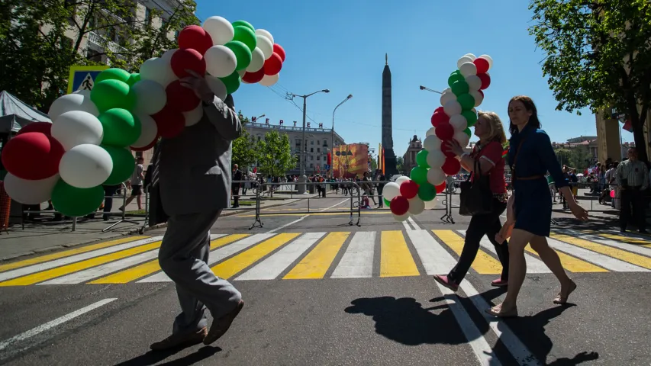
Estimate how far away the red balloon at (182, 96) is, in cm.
234.4
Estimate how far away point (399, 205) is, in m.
4.453
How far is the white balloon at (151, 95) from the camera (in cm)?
229.9
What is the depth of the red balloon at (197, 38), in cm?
254.3
